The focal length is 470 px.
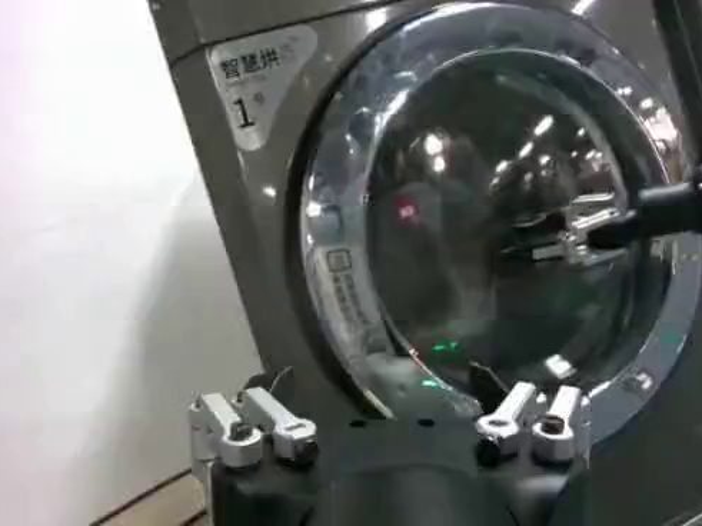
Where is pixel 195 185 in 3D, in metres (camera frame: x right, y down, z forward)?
(-0.418, -0.210, 1.284)

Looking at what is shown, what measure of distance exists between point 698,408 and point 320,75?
67.1 cm

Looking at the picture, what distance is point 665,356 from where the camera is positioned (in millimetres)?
520

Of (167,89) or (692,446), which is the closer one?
(692,446)

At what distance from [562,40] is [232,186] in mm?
427

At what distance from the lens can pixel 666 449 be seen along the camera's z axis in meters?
0.619

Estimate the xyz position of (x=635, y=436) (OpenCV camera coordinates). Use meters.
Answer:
(0.381, 0.233, 0.614)

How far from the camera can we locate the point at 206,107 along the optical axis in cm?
52.8

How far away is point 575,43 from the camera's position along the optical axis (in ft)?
1.841

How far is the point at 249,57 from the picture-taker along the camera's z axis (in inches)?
20.60

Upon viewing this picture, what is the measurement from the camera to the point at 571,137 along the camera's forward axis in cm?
59.2

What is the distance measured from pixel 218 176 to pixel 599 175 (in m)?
0.467

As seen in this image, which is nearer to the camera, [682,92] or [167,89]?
[682,92]

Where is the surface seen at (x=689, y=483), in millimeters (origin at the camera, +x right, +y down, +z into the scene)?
(461, 300, 619)

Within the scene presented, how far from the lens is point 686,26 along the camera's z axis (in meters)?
0.694

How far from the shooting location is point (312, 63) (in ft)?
1.751

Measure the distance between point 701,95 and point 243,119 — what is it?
0.676 metres

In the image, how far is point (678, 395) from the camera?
0.633 m

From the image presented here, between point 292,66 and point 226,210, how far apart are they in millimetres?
177

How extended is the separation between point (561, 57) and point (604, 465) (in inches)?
20.37

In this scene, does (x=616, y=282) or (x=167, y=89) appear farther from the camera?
(x=167, y=89)
